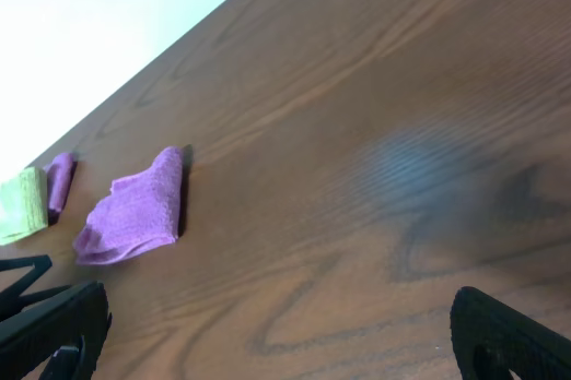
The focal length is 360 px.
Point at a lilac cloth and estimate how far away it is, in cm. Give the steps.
Position in the image: (132, 217)
Opposite edges: (77, 252), (179, 189)
Size in pixels = √((179 − 77)² + (252 − 189)²) = 120 px
Actual size ≈ 15.7 cm
Distance from the camera = focal length × actual size ÷ size in pixels = 360 × 15.7 ÷ 120 = 47.1 cm
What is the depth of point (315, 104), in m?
0.40
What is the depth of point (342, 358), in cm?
26.6
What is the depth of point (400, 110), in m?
0.33
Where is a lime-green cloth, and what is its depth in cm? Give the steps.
Position in the image: (13, 205)
Opposite edges: (11, 180), (12, 242)
Size in pixels = √((12 − 11)² + (242 − 180)²) = 62 px
Actual size ≈ 11.2 cm
Distance from the camera = focal length × actual size ÷ size in pixels = 360 × 11.2 ÷ 62 = 65.0 cm
